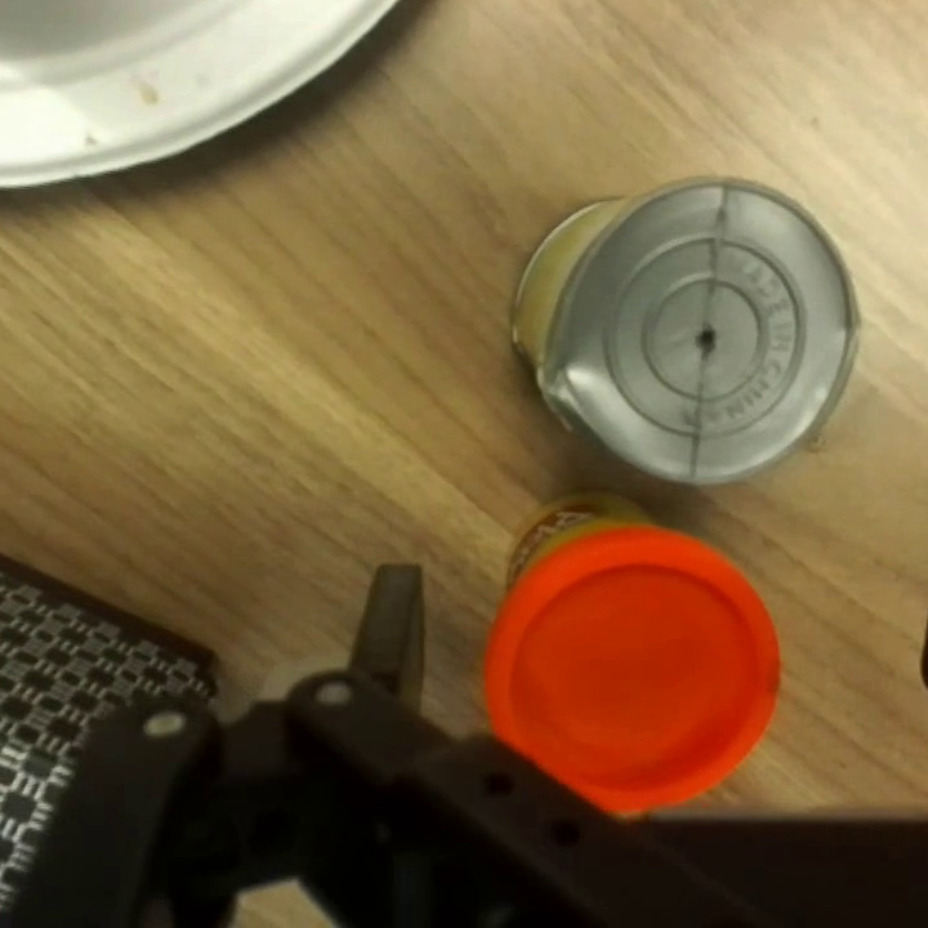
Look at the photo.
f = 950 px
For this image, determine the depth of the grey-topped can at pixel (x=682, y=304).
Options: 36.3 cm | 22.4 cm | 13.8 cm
13.8 cm
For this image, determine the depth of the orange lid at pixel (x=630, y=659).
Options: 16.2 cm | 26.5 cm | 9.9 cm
16.2 cm
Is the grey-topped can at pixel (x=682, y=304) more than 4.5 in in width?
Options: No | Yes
No
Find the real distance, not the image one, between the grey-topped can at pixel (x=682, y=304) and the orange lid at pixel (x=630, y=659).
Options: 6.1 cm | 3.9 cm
6.1 cm
